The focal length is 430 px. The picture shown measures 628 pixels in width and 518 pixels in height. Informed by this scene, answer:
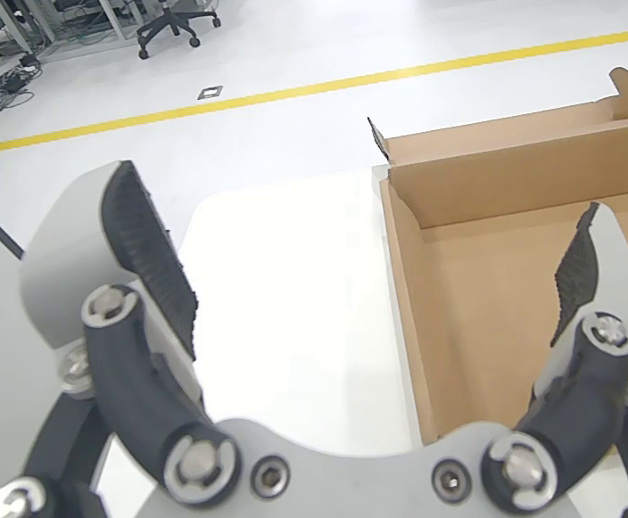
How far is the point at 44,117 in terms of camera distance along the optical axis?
254.6 cm

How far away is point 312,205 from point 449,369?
241 millimetres

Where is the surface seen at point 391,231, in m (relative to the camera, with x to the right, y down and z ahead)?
(0.057, -0.020, 0.313)

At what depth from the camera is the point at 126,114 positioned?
7.617 ft

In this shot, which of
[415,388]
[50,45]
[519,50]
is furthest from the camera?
[50,45]

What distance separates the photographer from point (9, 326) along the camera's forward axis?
1.810 feet

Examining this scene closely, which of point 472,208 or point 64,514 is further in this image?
point 472,208

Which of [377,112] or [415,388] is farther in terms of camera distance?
[377,112]

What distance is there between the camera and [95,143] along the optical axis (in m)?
2.169

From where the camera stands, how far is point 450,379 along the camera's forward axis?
10.93 inches

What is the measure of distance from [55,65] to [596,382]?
387.0 centimetres

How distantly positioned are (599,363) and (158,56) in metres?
3.213

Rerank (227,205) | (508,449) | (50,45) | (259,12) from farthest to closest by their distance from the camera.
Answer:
(50,45)
(259,12)
(227,205)
(508,449)

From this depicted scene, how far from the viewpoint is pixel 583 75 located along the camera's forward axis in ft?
5.247

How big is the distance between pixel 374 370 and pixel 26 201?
2.131 metres

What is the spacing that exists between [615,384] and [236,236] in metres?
0.416

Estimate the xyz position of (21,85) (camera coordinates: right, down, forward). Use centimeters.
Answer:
(-208.7, -122.0, 300.3)

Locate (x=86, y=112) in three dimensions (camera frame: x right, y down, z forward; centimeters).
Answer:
(-131.4, -83.3, 245.0)

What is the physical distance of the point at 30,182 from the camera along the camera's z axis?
6.778 ft

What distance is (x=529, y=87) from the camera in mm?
1636

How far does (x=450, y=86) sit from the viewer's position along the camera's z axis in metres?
1.766

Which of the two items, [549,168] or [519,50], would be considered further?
[519,50]

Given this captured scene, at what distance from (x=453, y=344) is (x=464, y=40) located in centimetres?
218.5
